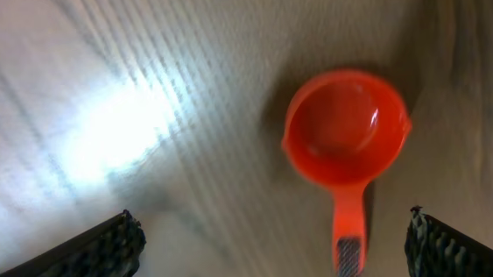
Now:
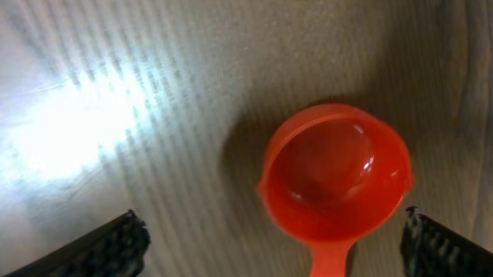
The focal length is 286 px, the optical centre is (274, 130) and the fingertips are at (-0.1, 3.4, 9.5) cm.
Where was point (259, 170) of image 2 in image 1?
[283, 133]
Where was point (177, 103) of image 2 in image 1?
[211, 86]
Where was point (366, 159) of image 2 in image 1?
[370, 112]
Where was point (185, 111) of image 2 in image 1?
[218, 92]
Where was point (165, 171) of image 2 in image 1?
[208, 143]
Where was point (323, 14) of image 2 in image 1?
out of view
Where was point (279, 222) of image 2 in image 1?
[304, 172]
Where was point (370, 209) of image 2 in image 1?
[379, 154]
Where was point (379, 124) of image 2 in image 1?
[375, 82]
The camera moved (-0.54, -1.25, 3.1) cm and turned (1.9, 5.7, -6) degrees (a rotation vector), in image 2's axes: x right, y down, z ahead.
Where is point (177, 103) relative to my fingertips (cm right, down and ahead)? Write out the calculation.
In image 1: (211, 86)
Lens distortion: small
With the camera's turn undone = (211, 86) rotated by (-1.9, -5.7, 6) degrees = (185, 87)
Disparity in y = 87 - 103 = -16 px
Pixels from centre = 87 - 130 = -43 px
Depth = (focal length × move down - pixels from centre × move ahead) / disparity = (286 × (-1.25) - (-43) × 3.1) / (-16) = (-357.5 - (-133.3)) / (-16) = -224.2 / (-16) = 14.0 cm
Right of the camera = (x - centre x) × depth / focal length = (177 - 274) × 14.0 / 286 = -4.7 cm
Down from the camera = (y - centre y) × depth / focal length = (103 - 130) × 14.0 / 286 = -1.3 cm
Offset = (right, down, depth) - fingertips = (-4.7, -1.3, 14.0) - (-0.1, 3.4, 9.5) = (-4.6, -4.7, 4.5) cm
Between the fingers? no
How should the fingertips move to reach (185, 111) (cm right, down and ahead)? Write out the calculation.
In image 1: (218, 92)
Lens distortion: small
With the camera's turn undone = (218, 92) rotated by (-1.9, -5.7, 6) degrees = (192, 94)
Disparity in y = 94 - 111 = -17 px
Pixels from centre = 94 - 130 = -36 px
Depth = (focal length × move down - pixels from centre × move ahead) / disparity = (286 × (-1.25) - (-36) × 3.1) / (-17) = (-357.5 - (-111.6)) / (-17) = -245.9 / (-17) = 14.5 cm
Right of the camera = (x - centre x) × depth / focal length = (185 - 274) × 14.5 / 286 = -4.5 cm
Down from the camera = (y - centre y) × depth / focal length = (111 - 130) × 14.5 / 286 = -1.0 cm
Offset = (right, down, depth) - fingertips = (-4.5, -1.0, 14.5) - (-0.1, 3.4, 9.5) = (-4.4, -4.4, 5.0) cm
Between the fingers? no
